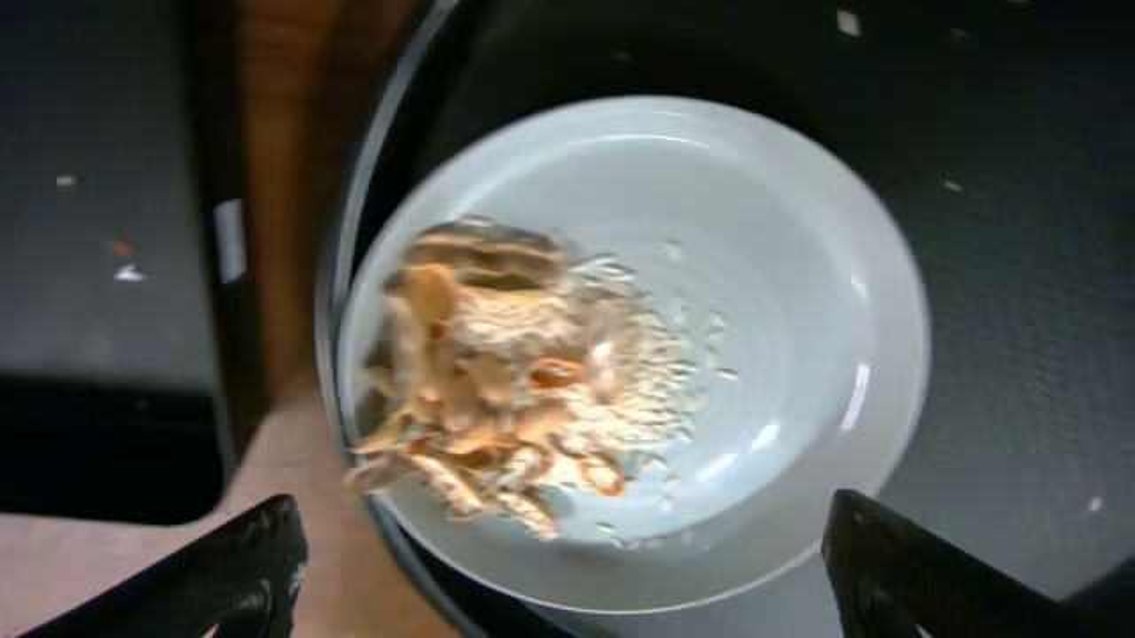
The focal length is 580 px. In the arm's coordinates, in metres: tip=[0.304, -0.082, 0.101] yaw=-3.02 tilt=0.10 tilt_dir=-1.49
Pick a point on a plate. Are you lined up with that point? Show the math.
Plate: pixel (644, 176)
Where the gripper would land: (566, 324)
Error right in the image: about 0.024 m
Error up in the image: about 0.044 m
Image right, in the arm's axes = (cos(yaw), sin(yaw)) = (cos(-3.02), sin(-3.02)) = (-0.993, -0.121)
Image up, in the arm's axes = (-sin(yaw), cos(yaw)) = (0.121, -0.993)
Move = error right * image right + error up * image up = 0.024 * (-0.993, -0.121) + 0.044 * (0.121, -0.993) = (-0.019, -0.047) m
Goal = tip + move = (0.304, -0.082) + (-0.019, -0.047) = (0.285, -0.129) m
Distance to move = sqrt((-0.019)^2 + (-0.047)^2) = 0.051 m
Lined up (within 0.02 m)? 0.051 >= 0.02, so no
